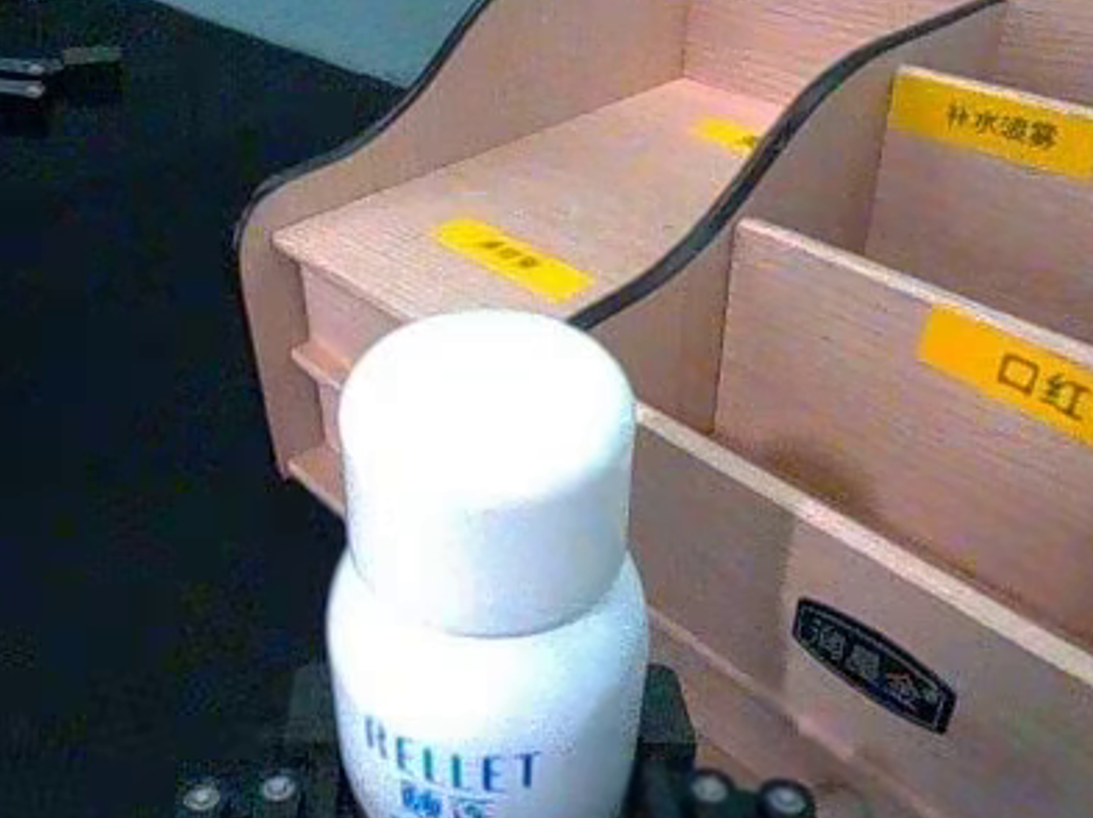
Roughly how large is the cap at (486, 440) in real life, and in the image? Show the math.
Actual size: about 3.5 cm
Edges: (486, 313), (486, 635)
Apparent size = 635 - 313 = 322 px
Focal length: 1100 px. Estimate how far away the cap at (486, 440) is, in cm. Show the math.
Depth = focal length * actual size / apparent size = 1100 * 3.5 / 322 = 12.0 cm
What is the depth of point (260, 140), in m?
0.58
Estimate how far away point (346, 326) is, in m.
0.30
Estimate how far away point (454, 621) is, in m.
0.12
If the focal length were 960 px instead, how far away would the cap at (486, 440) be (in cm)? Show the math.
Depth = focal length * actual size / apparent size = 960 * 3.5 / 322 = 10.4 cm
